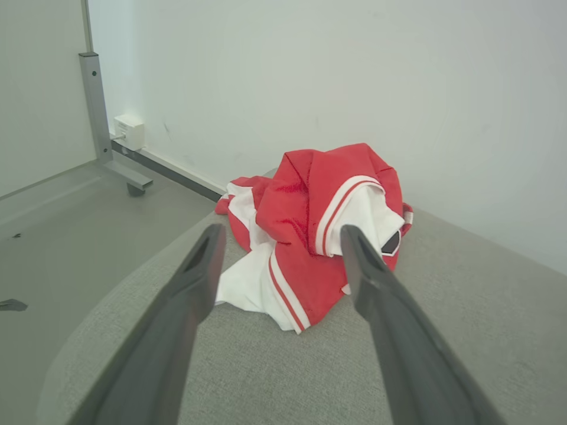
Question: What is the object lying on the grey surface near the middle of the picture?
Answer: It is a crumpled red and white piece of fabric, which looks like a garment.

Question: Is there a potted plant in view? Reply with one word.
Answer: No

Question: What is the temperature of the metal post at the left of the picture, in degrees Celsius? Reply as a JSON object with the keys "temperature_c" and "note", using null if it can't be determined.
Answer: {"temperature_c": null, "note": "The temperature of the post can't be told from a photo."}

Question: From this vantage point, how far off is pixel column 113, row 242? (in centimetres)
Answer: ~69 cm

